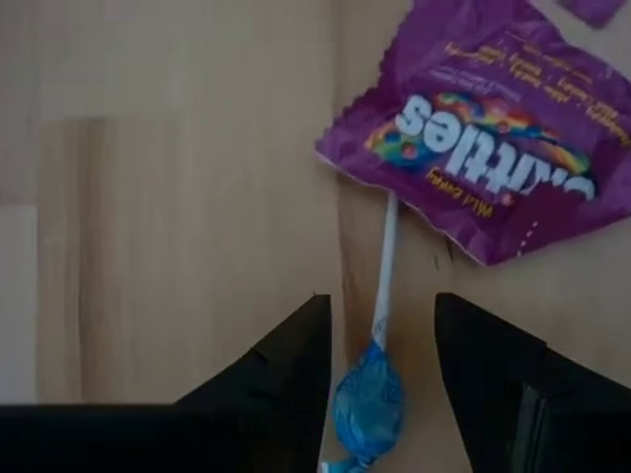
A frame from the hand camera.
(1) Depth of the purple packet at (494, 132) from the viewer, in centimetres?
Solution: 11.1
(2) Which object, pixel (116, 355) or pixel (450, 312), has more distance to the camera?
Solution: pixel (116, 355)
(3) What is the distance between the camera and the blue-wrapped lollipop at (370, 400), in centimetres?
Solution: 10.8
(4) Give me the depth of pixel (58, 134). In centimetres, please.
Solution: 13.4
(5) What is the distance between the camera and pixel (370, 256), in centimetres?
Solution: 12.2
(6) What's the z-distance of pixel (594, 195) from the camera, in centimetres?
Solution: 10.8
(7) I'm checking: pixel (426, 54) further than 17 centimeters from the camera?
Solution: Nope
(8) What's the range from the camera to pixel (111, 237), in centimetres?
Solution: 12.9
